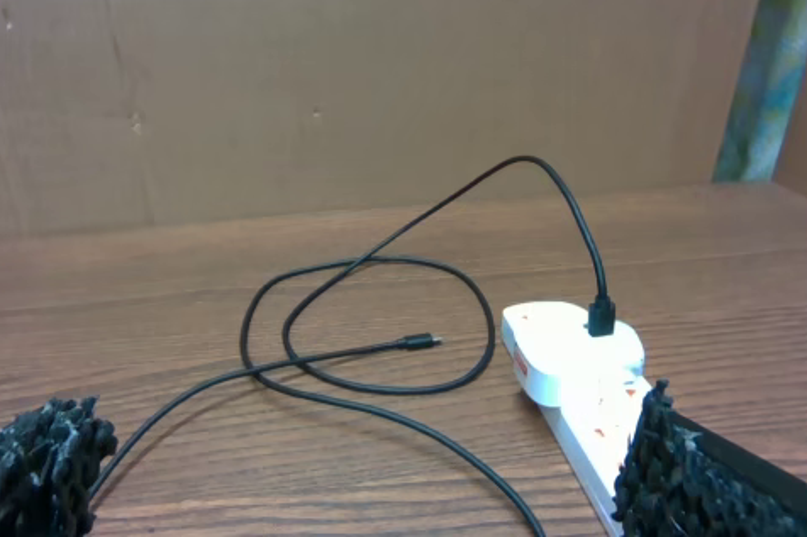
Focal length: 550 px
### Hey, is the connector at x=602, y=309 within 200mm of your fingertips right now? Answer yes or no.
No

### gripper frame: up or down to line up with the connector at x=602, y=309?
Down

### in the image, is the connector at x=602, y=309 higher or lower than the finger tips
Higher

